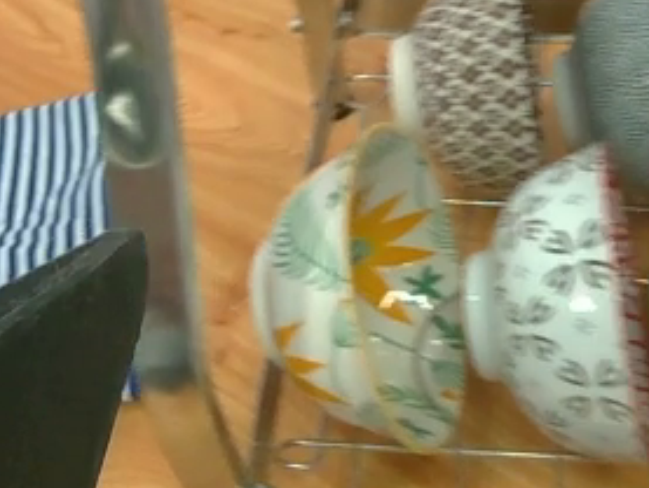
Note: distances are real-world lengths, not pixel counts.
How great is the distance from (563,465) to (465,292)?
0.108 meters

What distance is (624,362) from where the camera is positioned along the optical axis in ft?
0.912

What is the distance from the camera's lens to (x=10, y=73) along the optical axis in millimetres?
591

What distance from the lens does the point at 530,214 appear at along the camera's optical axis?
0.308m

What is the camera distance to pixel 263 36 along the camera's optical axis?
0.587 metres

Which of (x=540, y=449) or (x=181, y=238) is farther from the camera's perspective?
(x=540, y=449)

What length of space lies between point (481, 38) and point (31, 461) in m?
0.285

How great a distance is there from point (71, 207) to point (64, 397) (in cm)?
38.4

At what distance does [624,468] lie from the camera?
1.264 ft

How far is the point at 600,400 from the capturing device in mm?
286

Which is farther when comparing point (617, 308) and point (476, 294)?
point (476, 294)

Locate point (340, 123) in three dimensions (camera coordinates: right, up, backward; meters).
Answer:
(0.010, 0.071, -0.531)

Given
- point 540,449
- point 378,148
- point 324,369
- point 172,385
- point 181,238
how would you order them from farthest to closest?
point 540,449 > point 378,148 > point 324,369 > point 172,385 > point 181,238

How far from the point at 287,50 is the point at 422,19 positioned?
19.4cm

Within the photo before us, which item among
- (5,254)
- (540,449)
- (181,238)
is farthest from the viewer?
(5,254)

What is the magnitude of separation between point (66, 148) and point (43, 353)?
432mm

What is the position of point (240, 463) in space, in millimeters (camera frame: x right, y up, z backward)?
(-27, -72, -319)

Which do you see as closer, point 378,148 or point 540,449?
point 378,148

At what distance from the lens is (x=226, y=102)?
0.552m

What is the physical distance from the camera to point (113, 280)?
0.467 feet

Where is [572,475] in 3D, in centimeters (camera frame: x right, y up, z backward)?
(10.5, -9.7, -38.6)

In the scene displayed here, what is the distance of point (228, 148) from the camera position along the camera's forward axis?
529 mm

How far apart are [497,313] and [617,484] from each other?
0.121 metres
